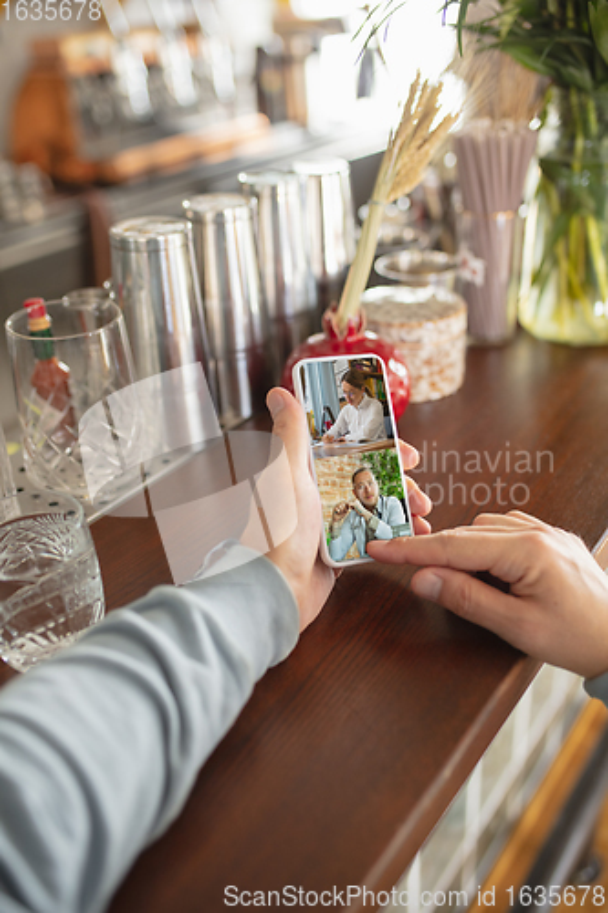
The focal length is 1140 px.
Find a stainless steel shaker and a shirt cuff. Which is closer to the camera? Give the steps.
Stainless steel shaker: pixel (232, 300), depth ≈ 92.0 cm
Shirt cuff: pixel (252, 590), depth ≈ 67.8 cm
Depths: 67.8 < 92.0
Closer to the camera: shirt cuff
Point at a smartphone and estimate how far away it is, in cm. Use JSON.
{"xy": [353, 453], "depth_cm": 76.1}
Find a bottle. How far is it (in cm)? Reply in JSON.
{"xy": [50, 378], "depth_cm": 84.9}
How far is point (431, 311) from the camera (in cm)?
99.1
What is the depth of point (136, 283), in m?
0.865
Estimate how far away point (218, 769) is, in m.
0.646
